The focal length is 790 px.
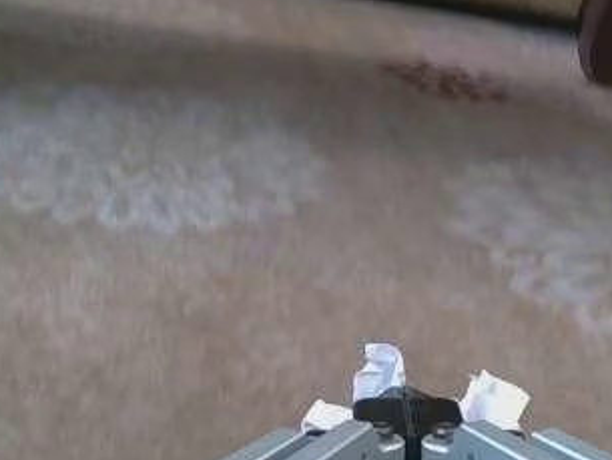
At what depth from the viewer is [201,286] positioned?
528mm

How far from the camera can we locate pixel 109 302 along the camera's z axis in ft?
1.62

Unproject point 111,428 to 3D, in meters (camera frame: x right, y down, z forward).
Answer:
(-0.094, 0.097, 0.390)

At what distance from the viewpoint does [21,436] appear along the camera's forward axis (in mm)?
374

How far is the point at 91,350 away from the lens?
0.45 metres

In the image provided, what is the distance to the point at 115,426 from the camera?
0.39 m

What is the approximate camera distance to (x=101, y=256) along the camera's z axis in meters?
0.54

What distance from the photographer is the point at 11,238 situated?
544mm

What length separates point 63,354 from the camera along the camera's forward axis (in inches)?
17.18

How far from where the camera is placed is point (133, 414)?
401 millimetres
